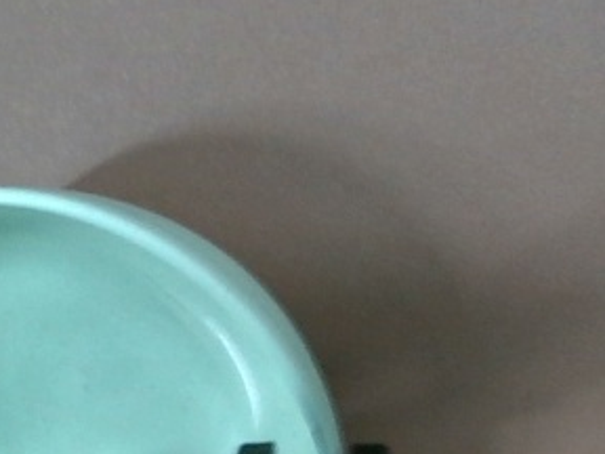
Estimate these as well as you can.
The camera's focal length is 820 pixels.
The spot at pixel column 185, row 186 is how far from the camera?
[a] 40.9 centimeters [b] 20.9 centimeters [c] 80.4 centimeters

b

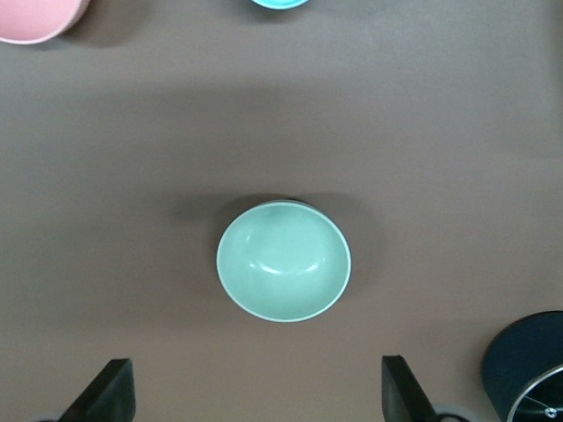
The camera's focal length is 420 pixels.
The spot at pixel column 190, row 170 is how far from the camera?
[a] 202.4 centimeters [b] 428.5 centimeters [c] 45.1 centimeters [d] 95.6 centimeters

c

